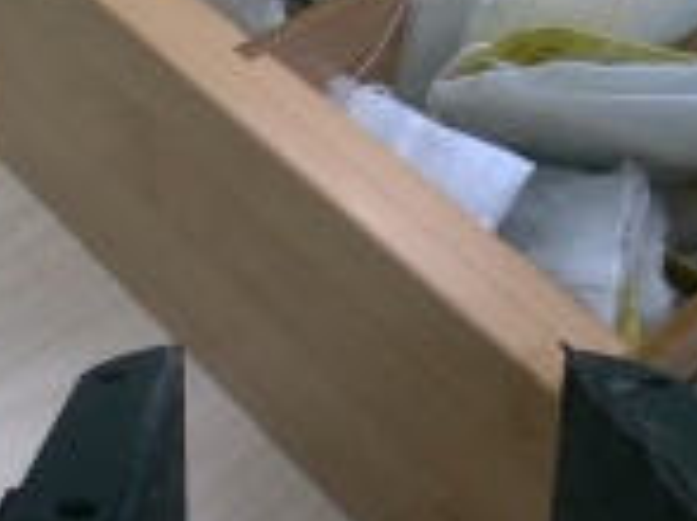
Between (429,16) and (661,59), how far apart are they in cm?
3.9

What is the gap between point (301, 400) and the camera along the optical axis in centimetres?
17.6

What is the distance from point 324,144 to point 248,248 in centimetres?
2.7

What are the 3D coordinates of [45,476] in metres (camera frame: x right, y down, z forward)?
(-0.023, 0.017, 0.077)

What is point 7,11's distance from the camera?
0.185m

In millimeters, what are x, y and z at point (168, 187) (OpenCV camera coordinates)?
(-30, -12, 171)

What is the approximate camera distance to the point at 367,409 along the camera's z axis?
15.8 centimetres

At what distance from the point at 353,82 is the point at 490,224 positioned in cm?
3.9

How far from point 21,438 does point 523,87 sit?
0.112m

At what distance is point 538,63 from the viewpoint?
0.154 m

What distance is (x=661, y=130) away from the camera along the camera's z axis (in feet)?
0.498

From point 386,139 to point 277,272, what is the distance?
2.6 cm

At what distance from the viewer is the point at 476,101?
0.156 m

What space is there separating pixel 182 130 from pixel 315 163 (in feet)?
0.094

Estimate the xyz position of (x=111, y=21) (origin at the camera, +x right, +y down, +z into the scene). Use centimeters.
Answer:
(-3.6, -3.5, 15.7)

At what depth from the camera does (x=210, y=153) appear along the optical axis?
15.5 centimetres

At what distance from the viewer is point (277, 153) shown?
140 mm

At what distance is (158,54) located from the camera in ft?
0.495
